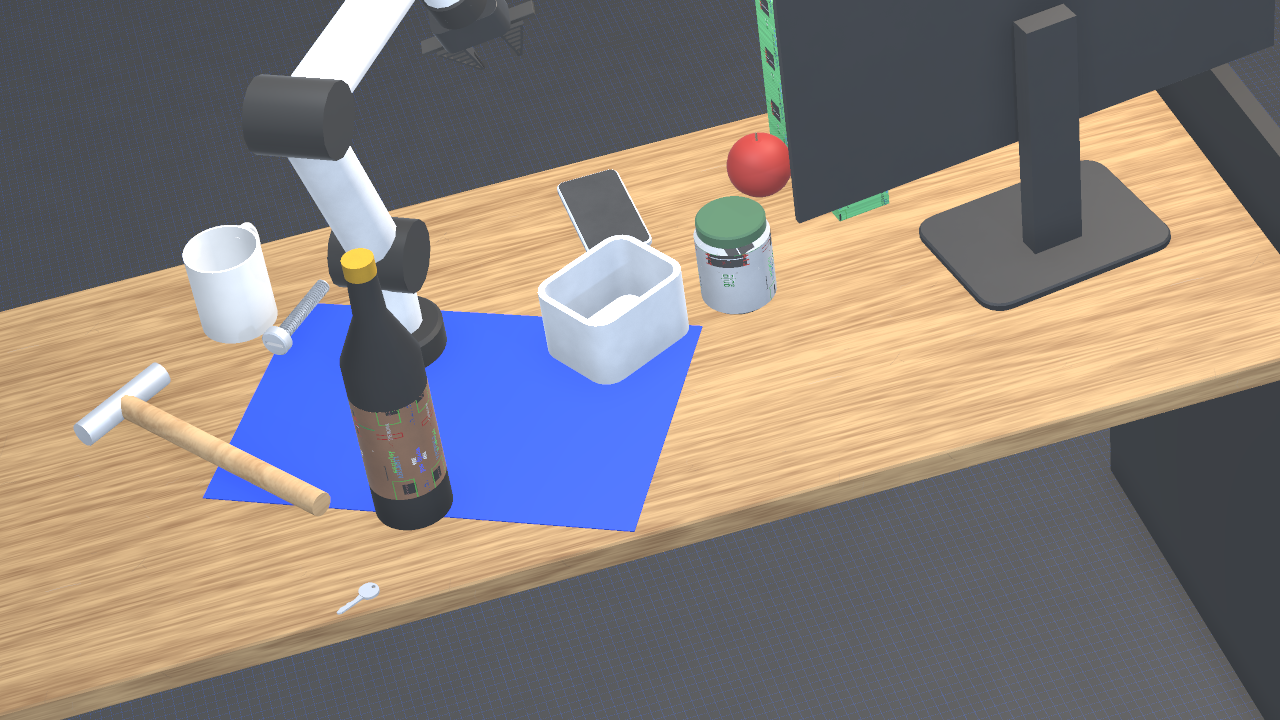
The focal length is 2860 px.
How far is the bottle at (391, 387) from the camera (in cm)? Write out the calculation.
Physical size ≈ 7.4 cm
Edges: (348, 398), (427, 379)
Size in pixels = √((427 - 348)² + (398 - 379)²) = 81 px
Distance from the camera = focal length × physical size / size in pixels = 2860 × 7.4 / 81 = 261.3 cm
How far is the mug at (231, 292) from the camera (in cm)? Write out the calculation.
Physical size ≈ 12.3 cm
Edges: (216, 227), (244, 341)
Size in pixels = √((244 - 216)² + (341 - 227)²) = 117 px
Distance from the camera = focal length × physical size / size in pixels = 2860 × 12.3 / 117 = 300.7 cm
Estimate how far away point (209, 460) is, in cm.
282.1
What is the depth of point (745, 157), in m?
3.020
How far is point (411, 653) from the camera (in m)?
3.580
